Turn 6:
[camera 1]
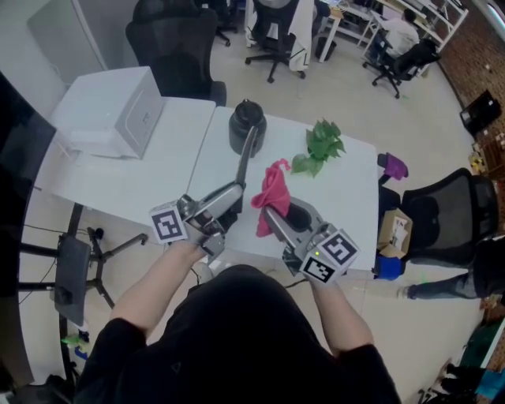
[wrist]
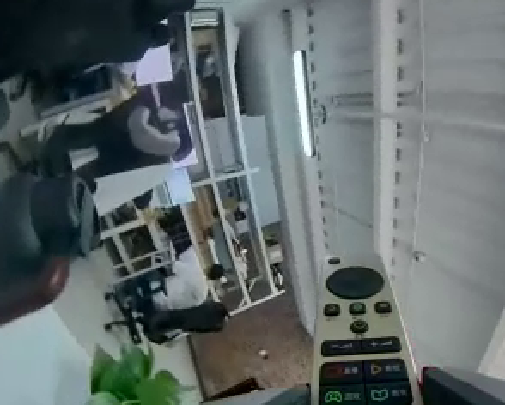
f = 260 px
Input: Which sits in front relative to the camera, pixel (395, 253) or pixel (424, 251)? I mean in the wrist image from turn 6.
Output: pixel (424, 251)
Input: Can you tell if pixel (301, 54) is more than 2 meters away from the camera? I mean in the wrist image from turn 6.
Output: yep
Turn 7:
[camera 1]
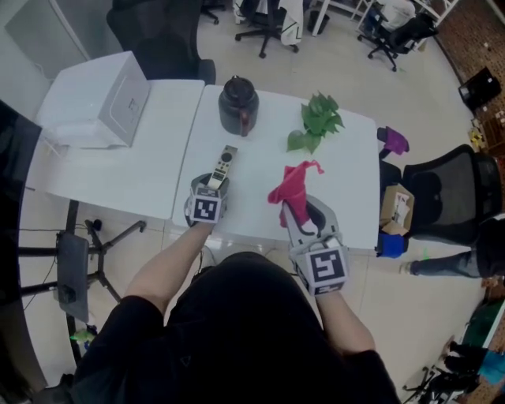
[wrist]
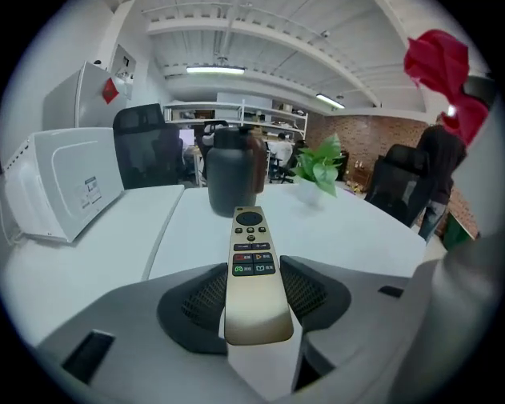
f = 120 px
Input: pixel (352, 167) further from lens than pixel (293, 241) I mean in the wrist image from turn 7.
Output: yep
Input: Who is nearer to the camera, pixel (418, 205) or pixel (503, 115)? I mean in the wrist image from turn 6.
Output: pixel (503, 115)
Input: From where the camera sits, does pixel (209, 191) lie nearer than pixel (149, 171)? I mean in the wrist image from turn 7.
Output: yep
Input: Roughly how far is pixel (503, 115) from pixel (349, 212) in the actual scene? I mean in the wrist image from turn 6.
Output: 2.25 meters
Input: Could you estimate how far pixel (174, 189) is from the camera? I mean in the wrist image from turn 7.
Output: 0.41 meters
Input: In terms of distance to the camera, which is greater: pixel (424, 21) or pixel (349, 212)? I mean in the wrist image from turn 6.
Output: pixel (349, 212)
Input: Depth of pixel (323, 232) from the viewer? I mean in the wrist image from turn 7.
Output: 0.27 meters
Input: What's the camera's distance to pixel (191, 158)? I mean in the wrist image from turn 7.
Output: 2.34 meters
